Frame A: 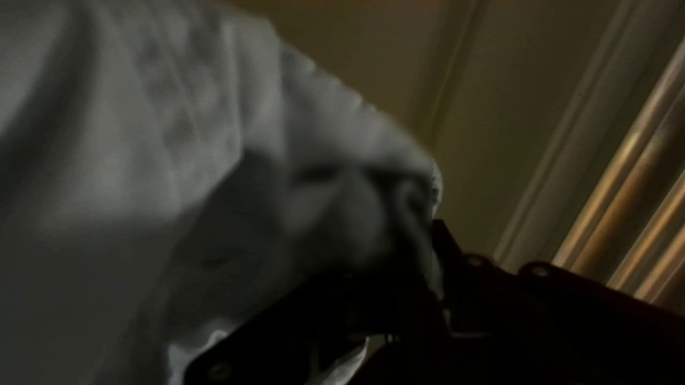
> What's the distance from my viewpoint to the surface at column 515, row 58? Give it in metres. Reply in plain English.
That's 0.381 meters.
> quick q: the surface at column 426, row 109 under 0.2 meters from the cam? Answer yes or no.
No.
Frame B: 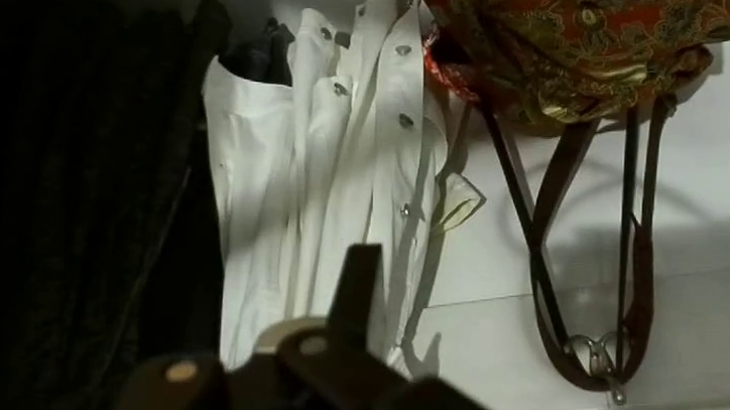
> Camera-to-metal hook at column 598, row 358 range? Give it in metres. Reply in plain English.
Looks like 0.707 meters.
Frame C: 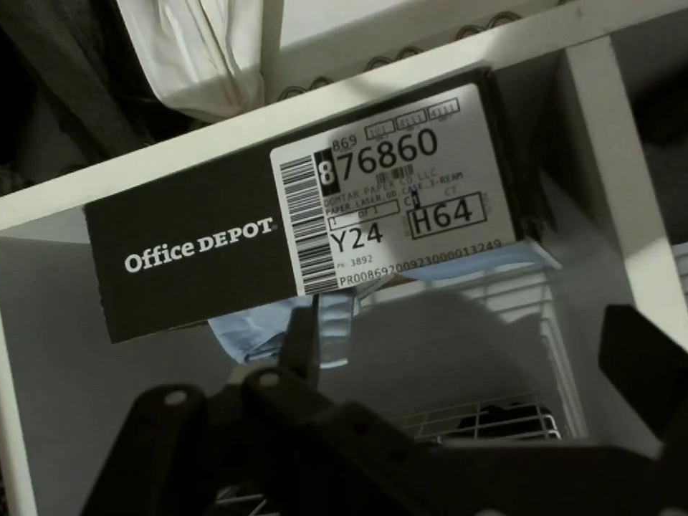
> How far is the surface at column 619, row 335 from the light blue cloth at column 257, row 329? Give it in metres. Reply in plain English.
~0.220 meters
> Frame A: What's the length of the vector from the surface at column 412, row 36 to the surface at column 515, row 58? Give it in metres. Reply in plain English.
Around 0.103 meters, point to point.
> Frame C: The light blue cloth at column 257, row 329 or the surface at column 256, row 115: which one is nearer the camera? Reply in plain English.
I'd say the surface at column 256, row 115.
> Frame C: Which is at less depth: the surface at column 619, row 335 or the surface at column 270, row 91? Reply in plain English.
The surface at column 619, row 335 is in front.
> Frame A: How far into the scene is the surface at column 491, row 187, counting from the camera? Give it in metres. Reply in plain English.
About 0.423 meters.
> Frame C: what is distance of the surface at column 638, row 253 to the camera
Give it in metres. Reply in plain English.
0.218 meters from the camera.
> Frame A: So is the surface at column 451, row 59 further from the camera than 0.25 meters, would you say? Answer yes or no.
Yes.
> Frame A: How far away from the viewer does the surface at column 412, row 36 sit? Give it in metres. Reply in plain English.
It's 0.405 meters away.
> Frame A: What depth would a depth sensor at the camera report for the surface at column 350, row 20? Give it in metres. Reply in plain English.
Depth: 0.426 meters.
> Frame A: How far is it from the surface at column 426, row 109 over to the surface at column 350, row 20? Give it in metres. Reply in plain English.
I'd say 0.128 meters.
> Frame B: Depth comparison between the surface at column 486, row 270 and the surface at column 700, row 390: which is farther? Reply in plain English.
That's the surface at column 486, row 270.
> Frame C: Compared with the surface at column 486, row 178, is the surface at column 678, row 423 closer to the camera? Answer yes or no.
Yes.
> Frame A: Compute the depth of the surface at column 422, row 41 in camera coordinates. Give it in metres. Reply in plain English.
It's 0.403 meters away.
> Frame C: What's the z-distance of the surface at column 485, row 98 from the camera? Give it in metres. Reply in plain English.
0.224 meters, roughly.
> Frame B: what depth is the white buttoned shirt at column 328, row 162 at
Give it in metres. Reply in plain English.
Estimated at 0.723 meters.
